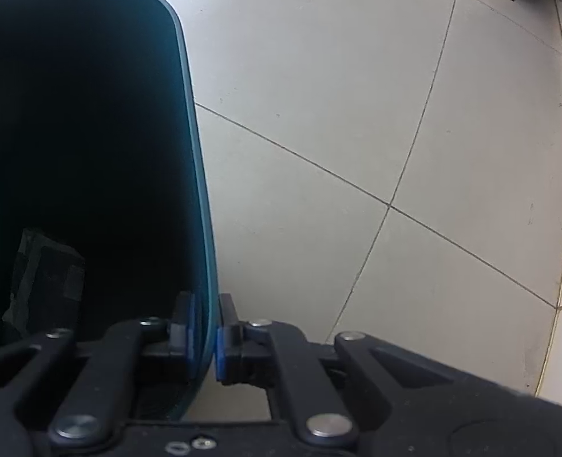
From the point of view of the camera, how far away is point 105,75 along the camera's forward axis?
0.643ft

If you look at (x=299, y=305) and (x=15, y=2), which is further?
(x=299, y=305)

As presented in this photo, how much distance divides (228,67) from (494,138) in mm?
385

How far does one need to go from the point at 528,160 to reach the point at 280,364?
23.96 inches

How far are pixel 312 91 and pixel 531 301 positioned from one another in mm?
380

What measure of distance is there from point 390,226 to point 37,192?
1.158 ft

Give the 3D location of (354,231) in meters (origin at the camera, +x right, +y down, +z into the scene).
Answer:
(0.078, 0.003, 0.456)

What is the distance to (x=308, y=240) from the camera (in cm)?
44.4

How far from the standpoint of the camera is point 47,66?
0.611ft

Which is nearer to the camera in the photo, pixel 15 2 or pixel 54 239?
pixel 15 2

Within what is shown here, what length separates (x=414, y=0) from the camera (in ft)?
2.179

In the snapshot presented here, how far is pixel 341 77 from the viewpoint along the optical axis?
548 mm

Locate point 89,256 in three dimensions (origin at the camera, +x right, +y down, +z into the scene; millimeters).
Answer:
(-170, 26, 359)

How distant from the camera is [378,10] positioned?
63.2cm

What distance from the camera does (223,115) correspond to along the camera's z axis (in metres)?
0.491

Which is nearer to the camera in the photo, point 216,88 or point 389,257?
point 389,257

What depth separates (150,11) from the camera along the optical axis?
159 mm

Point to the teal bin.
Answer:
(185, 99)
